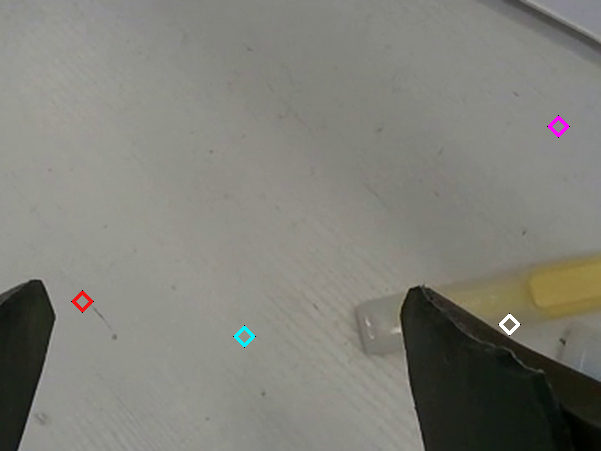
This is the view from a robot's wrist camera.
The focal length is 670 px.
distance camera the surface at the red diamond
30.2cm

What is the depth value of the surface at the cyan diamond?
29.9cm

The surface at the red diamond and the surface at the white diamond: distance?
19.3cm

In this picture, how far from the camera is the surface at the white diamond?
29.6cm

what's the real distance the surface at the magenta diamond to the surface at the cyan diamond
17.8cm

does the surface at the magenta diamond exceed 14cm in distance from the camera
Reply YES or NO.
YES

